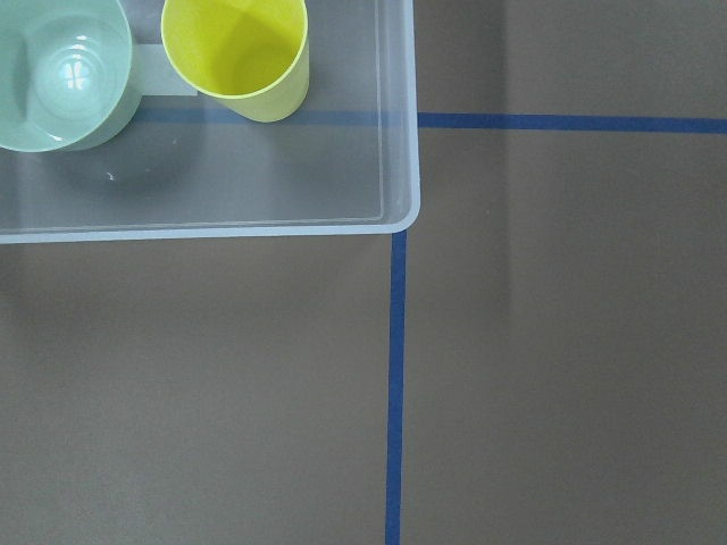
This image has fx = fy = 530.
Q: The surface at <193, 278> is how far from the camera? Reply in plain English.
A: 35.7 cm from the camera.
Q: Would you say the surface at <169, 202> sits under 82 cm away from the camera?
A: Yes.
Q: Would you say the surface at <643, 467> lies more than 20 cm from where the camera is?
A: Yes.
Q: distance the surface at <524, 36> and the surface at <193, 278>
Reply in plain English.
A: Somewhere around 27.5 cm.
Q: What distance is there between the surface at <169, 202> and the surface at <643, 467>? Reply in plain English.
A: About 36.6 cm apart.
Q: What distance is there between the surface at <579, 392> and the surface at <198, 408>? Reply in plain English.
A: Roughly 25.8 cm.
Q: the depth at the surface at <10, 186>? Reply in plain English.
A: That's 35.8 cm.
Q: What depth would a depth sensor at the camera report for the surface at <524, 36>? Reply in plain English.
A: Close to 35.3 cm.
